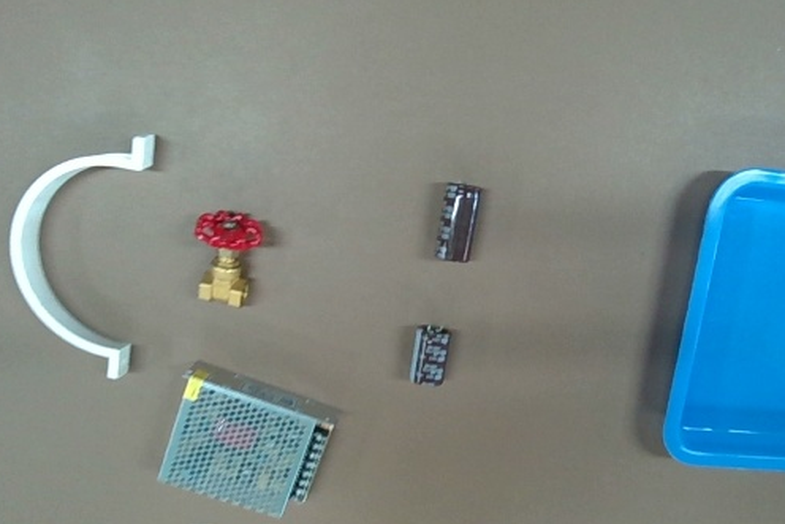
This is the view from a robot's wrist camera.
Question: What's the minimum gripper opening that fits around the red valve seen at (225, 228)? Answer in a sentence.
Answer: The real width of the red valve seen at (225, 228) is roughly 4.8 cm.

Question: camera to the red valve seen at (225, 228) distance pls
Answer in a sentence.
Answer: Looking through the camera, the red valve seen at (225, 228) is about 47.4 cm away.

